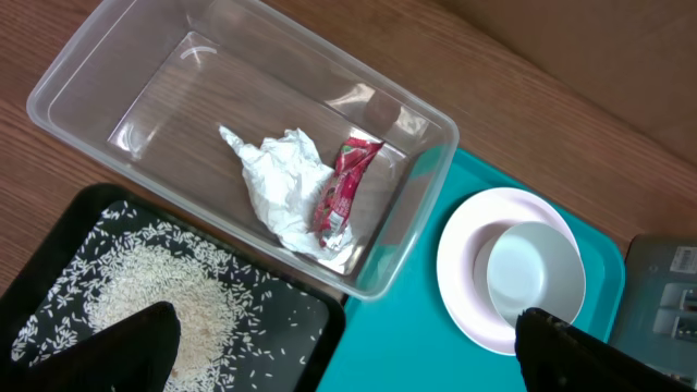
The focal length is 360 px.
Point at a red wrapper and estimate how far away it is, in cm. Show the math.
Location: (359, 150)
Endpoints: (326, 183), (354, 195)
Apparent size = sqrt((354 - 326)^2 + (195 - 183)^2) = 30 px
Real size: about 3.1 cm
Distance = focal length * real size / apparent size = 360 * 3.1 / 30 = 37.2 cm
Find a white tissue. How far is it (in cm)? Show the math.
Location: (286, 174)
Endpoints: (255, 210), (329, 178)
Apparent size = sqrt((329 - 255)^2 + (210 - 178)^2) = 81 px
Real size: about 8.2 cm
Distance = focal length * real size / apparent size = 360 * 8.2 / 81 = 36.4 cm
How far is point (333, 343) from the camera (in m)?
0.36
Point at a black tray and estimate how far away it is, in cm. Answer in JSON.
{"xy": [23, 301], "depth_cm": 31.5}
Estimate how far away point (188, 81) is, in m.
0.38
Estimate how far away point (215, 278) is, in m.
0.35
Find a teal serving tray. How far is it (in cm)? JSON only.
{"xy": [405, 352], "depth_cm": 38.4}
